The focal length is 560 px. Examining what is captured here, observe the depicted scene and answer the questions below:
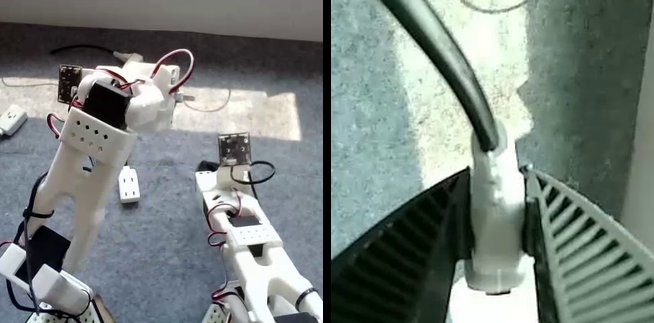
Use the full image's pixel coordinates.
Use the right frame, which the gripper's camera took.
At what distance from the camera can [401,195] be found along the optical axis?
40.3cm

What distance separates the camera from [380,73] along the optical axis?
32.6 cm

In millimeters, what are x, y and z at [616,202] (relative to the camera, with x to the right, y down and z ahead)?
(142, 46, 645)

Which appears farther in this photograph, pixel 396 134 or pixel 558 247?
pixel 396 134

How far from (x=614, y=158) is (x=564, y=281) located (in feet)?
1.631

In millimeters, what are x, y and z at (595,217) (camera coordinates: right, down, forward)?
(20, 11, 110)

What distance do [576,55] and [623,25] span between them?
51 mm

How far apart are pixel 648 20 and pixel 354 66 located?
26.9 centimetres

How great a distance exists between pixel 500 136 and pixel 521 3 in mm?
270

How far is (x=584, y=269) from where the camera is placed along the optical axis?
0.096 meters

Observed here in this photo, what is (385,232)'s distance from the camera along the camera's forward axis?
107mm

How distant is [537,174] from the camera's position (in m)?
0.125

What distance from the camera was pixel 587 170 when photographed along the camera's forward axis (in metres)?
0.557

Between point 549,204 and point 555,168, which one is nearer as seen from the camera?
point 549,204

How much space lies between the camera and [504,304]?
61.5cm

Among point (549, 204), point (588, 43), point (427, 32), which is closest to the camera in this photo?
point (427, 32)

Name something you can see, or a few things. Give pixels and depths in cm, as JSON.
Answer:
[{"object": "white two-prong plug", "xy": [494, 209], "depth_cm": 11.8}]

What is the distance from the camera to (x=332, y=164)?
1.134 ft
